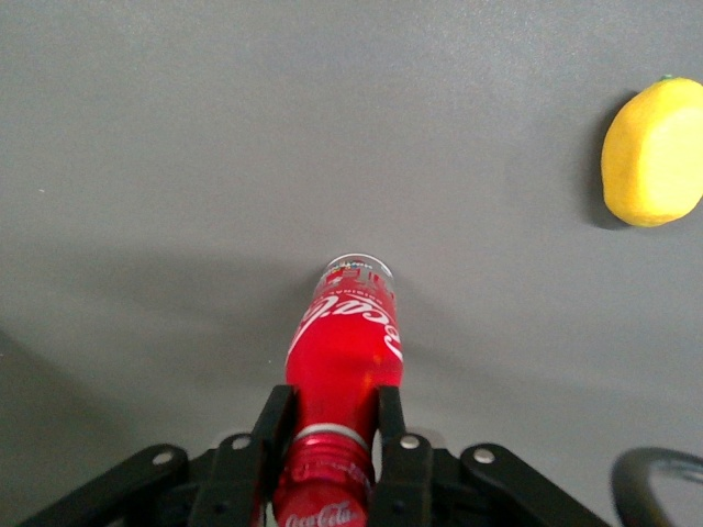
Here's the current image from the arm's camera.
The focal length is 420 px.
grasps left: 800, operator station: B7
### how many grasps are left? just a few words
800 grasps

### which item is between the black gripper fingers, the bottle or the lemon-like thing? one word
bottle

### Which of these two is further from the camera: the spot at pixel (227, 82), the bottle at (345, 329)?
The spot at pixel (227, 82).

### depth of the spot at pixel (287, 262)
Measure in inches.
11.3 inches.

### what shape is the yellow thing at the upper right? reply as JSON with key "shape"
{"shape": "oval"}

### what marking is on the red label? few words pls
white swirly script lettering

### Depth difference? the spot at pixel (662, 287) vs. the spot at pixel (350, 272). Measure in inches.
1.9 inches.

